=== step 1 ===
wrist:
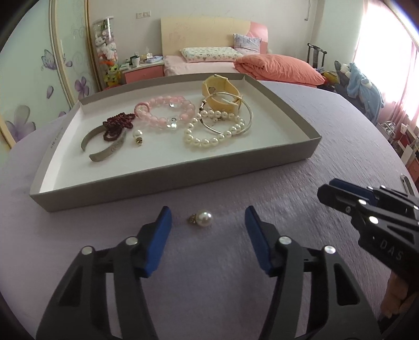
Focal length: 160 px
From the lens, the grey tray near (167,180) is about 12.5 cm away.
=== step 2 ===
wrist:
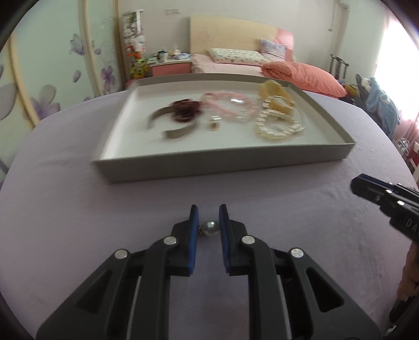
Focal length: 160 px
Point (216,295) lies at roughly 8.9 cm from the camera.
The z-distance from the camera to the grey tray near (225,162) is 14.2 cm.
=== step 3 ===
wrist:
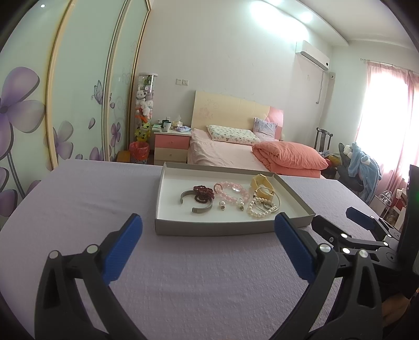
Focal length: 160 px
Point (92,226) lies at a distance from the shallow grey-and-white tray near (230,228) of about 23.3 cm.
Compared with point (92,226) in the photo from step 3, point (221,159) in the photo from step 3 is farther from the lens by 123.1 cm.
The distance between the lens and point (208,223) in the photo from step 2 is 11.2 cm.
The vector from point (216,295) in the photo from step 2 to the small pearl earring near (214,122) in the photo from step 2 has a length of 18.4 cm.
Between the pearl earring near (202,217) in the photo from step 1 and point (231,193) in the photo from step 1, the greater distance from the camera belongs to point (231,193) in the photo from step 1.
